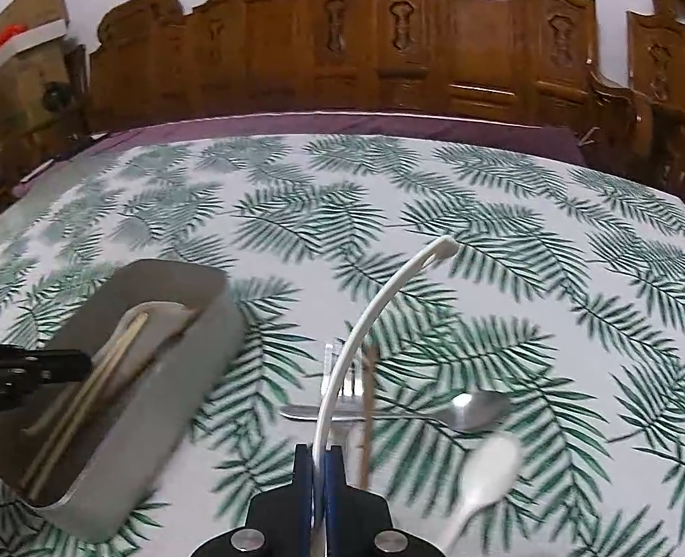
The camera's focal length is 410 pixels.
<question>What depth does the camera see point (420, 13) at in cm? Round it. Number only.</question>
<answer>110</answer>
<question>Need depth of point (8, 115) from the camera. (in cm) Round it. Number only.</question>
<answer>141</answer>
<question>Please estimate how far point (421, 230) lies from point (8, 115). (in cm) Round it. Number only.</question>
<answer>211</answer>
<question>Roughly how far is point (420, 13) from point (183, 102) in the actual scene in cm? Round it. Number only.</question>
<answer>99</answer>
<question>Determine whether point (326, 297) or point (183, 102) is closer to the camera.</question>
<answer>point (326, 297)</answer>
